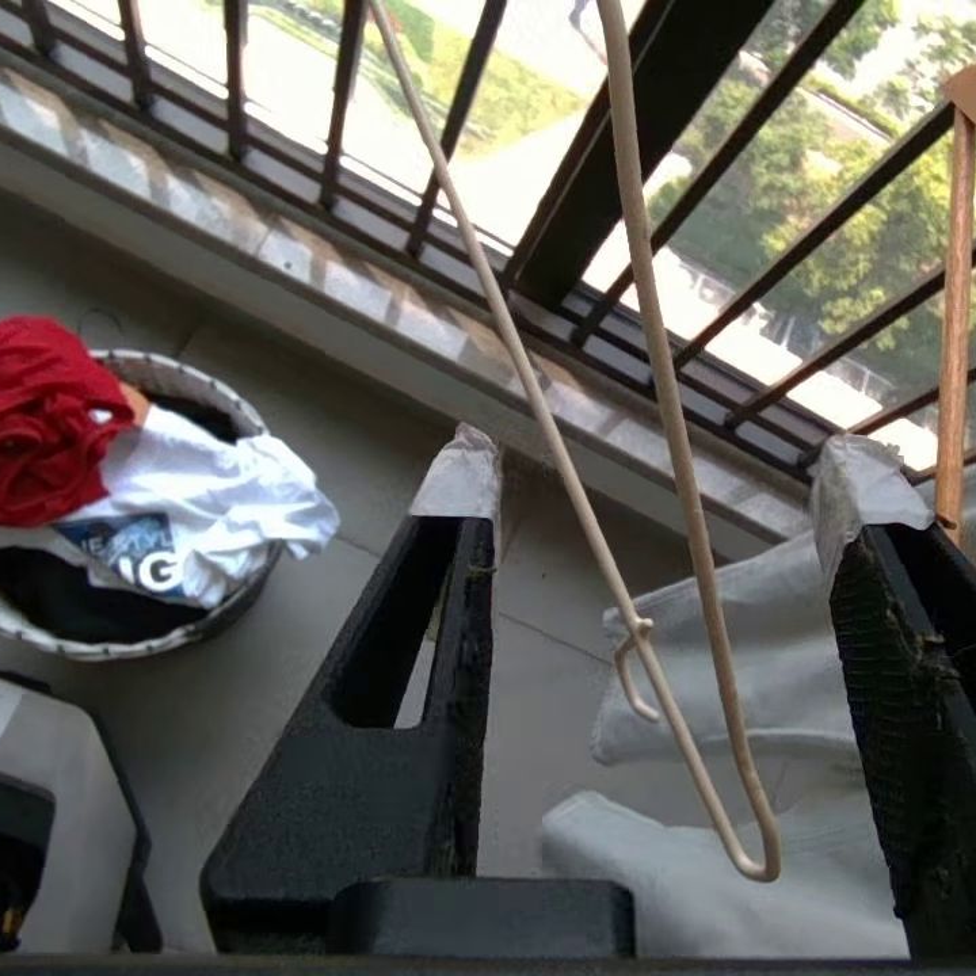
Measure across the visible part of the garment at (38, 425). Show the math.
True span ≈ 22.3 cm
Endpoints: (13, 316), (60, 518)
Apparent span = √((60 - 13)² + (518 - 316)²) = 207 px
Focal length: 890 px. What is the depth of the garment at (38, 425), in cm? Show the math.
Distance from the camera = focal length × true span / apparent span = 890 × 22.3 / 207 = 95.9 cm
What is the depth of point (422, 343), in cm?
120.8
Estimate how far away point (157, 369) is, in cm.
104.9
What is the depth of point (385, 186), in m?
1.177
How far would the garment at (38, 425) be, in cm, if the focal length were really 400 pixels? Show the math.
Distance from the camera = focal length × true span / apparent span = 400 × 22.3 / 207 = 43.1 cm
